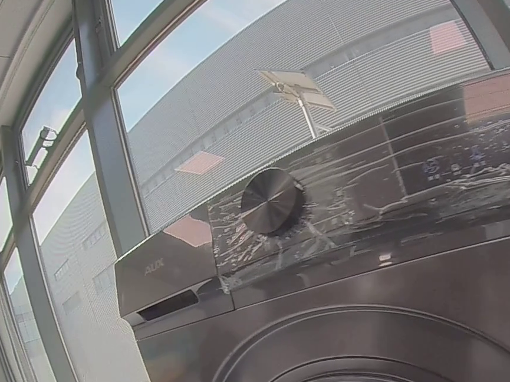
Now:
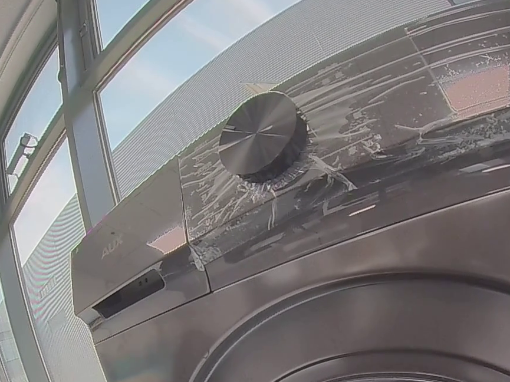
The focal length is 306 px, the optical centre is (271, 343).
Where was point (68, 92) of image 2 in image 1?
[86, 88]
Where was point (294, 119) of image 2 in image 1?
[295, 191]
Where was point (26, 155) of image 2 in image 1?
[46, 147]
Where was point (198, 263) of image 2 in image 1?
[225, 288]
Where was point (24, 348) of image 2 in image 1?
[45, 331]
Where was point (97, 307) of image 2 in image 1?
[141, 312]
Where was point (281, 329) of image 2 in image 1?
[285, 338]
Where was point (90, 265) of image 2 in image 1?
[134, 278]
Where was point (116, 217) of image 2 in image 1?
[156, 244]
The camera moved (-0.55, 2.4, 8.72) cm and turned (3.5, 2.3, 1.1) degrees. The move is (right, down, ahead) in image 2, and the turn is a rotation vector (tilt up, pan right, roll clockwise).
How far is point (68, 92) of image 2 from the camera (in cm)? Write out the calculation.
In image 1: (86, 88)
Lens distortion: too large to triangulate
Depth by eye ≈ 102.8 cm
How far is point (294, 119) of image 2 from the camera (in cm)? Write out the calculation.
In image 1: (295, 191)
Lens distortion: too large to triangulate
Depth by eye ≈ 15.8 cm
